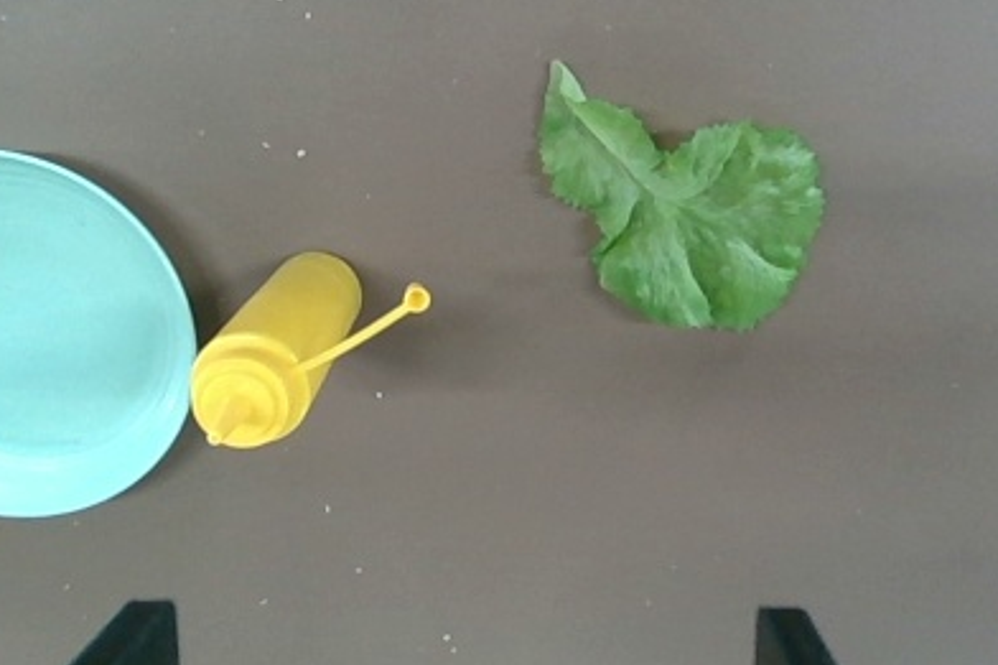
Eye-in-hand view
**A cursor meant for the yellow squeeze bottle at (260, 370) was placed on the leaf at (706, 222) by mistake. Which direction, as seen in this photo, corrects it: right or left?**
left

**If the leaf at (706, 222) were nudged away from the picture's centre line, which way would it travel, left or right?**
right

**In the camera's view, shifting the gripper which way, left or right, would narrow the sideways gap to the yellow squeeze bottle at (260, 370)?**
left

